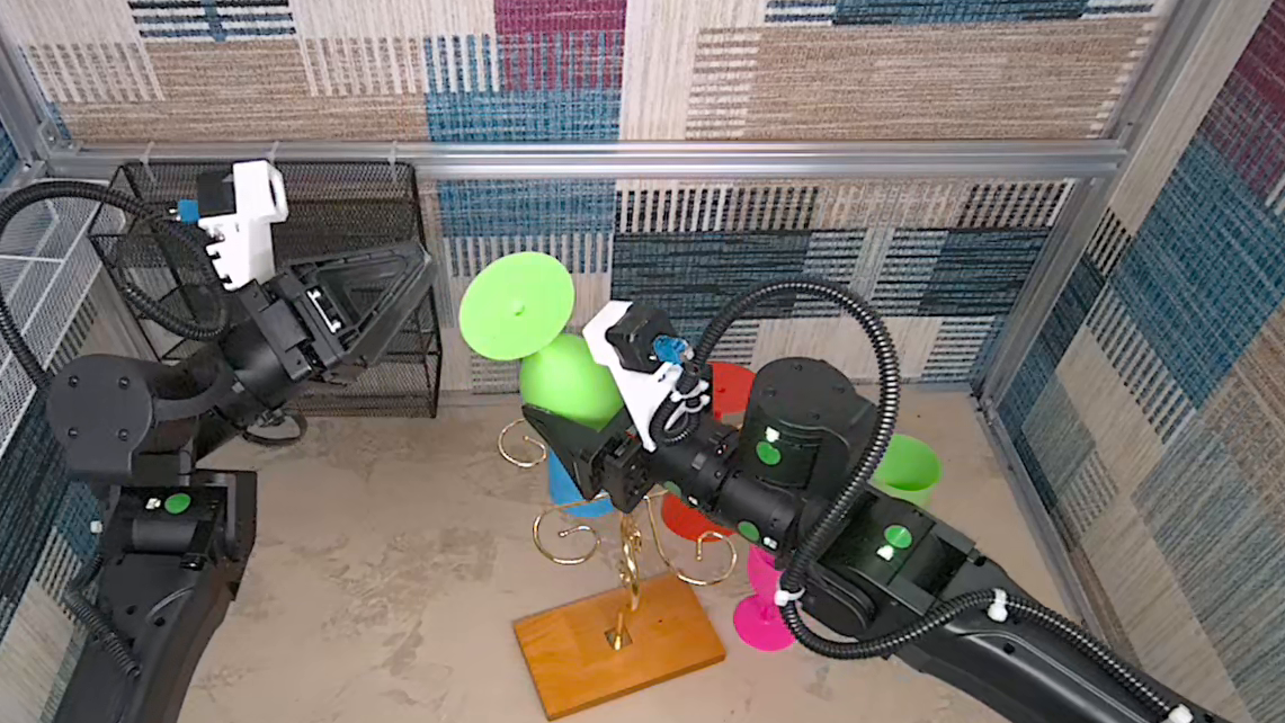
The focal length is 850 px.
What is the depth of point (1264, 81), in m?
0.78
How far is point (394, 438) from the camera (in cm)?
117.9
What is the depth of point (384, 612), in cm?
101.4
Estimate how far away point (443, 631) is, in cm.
99.8
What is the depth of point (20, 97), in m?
0.89
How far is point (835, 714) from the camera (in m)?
0.93
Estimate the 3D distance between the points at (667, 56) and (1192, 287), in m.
0.59
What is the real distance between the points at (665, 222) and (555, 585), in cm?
46.7
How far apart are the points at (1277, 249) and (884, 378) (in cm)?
60.3
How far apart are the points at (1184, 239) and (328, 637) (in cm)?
101.4
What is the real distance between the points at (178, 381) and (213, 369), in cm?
3.4
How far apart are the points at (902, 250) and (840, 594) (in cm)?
77.1
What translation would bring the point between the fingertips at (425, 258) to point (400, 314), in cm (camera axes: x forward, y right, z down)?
2.2, -1.9, 3.1
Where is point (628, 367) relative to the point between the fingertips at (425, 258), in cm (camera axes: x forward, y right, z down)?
-1.5, 12.5, 7.0
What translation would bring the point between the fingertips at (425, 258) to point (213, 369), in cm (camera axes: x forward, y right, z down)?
-1.7, -12.4, 7.1
